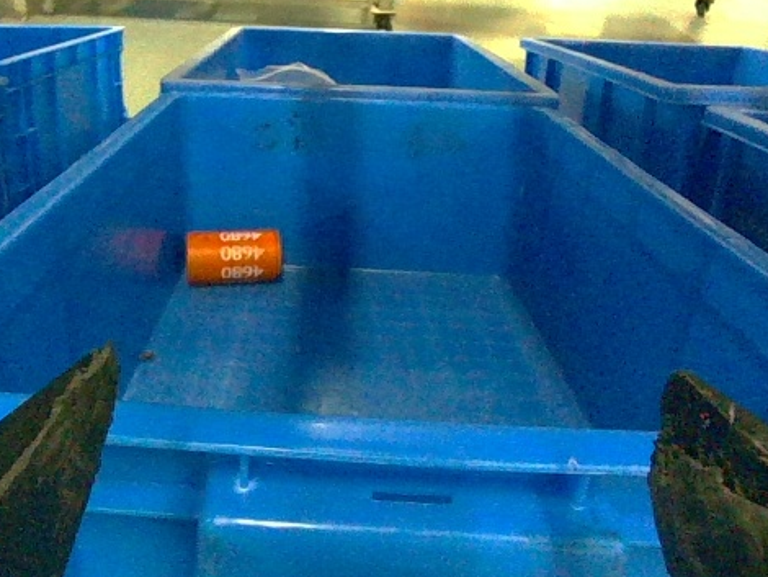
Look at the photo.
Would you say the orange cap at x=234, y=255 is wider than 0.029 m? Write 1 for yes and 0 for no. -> 1
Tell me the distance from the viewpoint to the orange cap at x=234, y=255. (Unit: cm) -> 55.1 cm
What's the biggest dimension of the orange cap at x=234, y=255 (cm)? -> 7.9 cm
